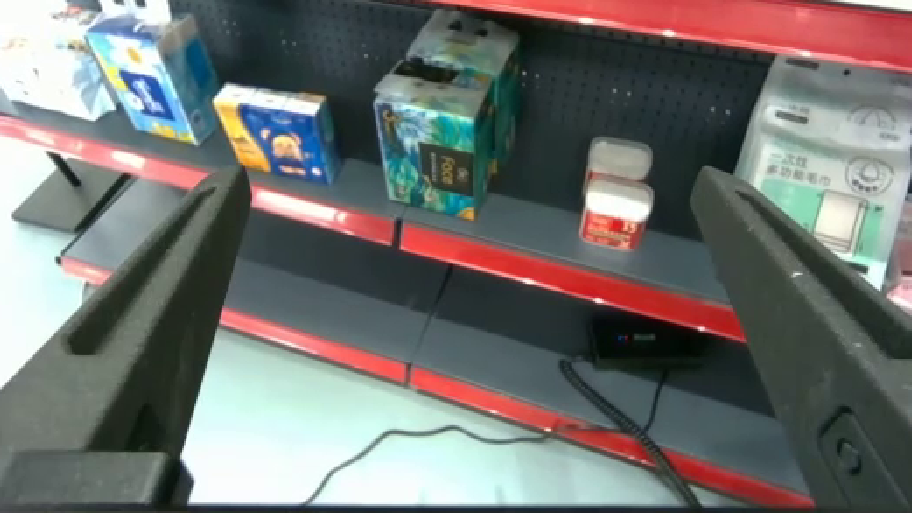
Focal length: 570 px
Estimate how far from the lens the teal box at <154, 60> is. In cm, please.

80.4 centimetres

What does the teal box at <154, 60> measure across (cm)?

15.4 centimetres

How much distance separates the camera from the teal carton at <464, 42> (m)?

0.765 metres

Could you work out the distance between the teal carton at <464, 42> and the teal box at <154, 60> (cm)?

43.9 centimetres

